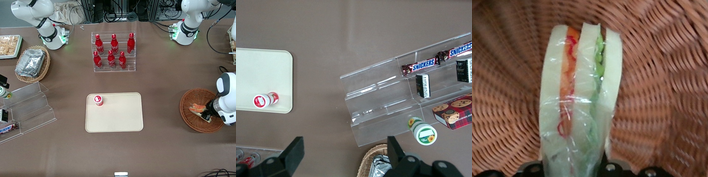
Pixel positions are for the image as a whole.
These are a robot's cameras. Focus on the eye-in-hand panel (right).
Operator: Is point x=667, y=147 at less than 35cm from the camera?
[A] No
[B] Yes
Robot: [B] Yes
Operator: Is point x=492, y=42 at less than 50cm from the camera?
[A] No
[B] Yes
Robot: [B] Yes
Operator: Is point x=685, y=29 at less than 8.9cm from the camera?
[A] Yes
[B] No
Robot: [B] No
Operator: Is the wrapped sandwich at pixel x=584, y=88 at less than 20cm from the camera?
[A] Yes
[B] No
Robot: [A] Yes
Operator: Is point x=509, y=115 at less than 10cm from the camera?
[A] No
[B] Yes
Robot: [A] No
Operator: Is point x=493, y=57 at less than 10cm from the camera?
[A] Yes
[B] No
Robot: [B] No
